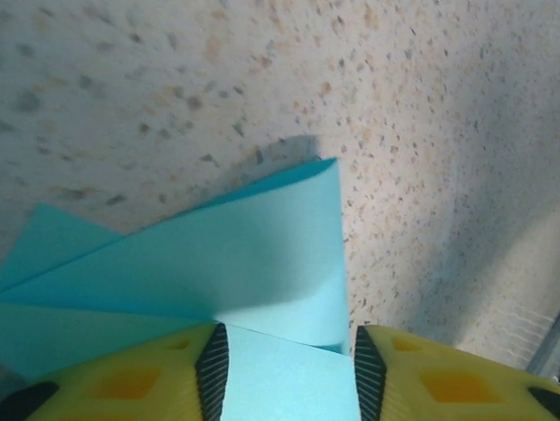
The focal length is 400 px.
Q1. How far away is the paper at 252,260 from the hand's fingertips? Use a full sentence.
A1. From the fingertips, the distance to the paper at 252,260 comes to 2.2 cm.

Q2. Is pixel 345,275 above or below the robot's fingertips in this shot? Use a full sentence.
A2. Pixel 345,275 appears above the robot's fingertips in the shot.

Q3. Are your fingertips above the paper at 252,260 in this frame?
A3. No.

